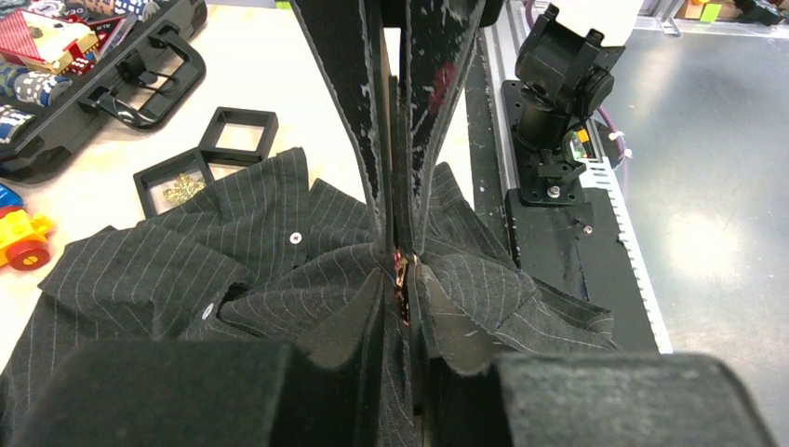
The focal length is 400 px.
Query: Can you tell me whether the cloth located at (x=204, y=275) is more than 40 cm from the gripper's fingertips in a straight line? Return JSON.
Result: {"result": false}
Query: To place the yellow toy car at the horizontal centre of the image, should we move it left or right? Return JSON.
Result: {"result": "right"}
